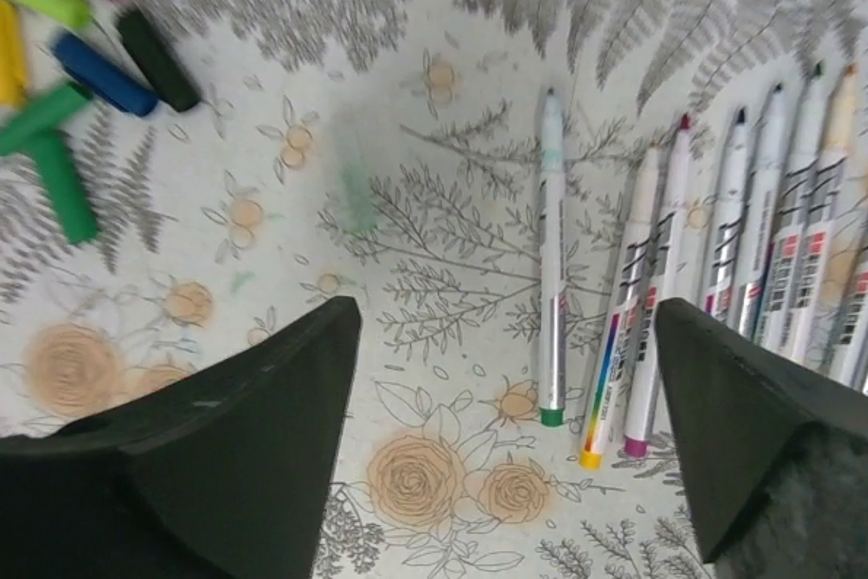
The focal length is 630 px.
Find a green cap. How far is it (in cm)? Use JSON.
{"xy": [47, 149], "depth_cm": 23.8}
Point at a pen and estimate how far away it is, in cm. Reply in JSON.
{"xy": [644, 390], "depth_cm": 24.8}
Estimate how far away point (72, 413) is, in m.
0.26
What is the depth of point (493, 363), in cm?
25.4
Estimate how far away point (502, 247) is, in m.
0.25
